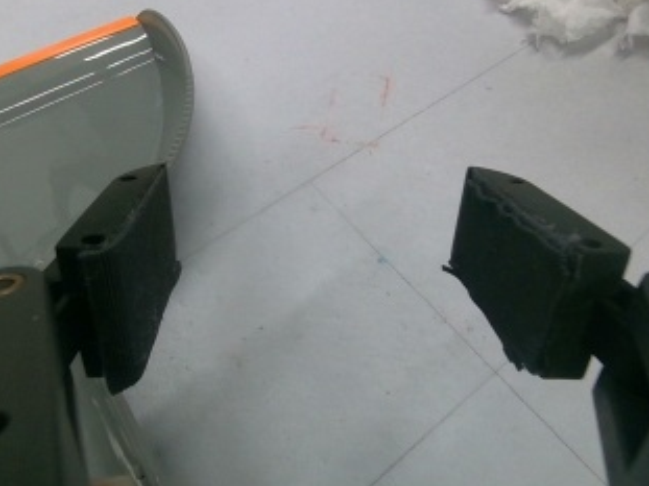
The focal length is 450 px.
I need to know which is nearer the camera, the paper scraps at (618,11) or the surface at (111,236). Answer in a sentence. The surface at (111,236) is the nearer one.
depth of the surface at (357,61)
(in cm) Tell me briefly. 21 centimeters.
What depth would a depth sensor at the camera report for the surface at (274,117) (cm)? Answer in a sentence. It's 19 centimeters away.
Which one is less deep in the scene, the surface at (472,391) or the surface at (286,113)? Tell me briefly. The surface at (472,391), by the look of it.
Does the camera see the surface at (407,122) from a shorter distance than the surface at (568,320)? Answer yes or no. no
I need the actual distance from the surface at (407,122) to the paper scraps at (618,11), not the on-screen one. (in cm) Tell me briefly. Estimated: 13 centimeters.
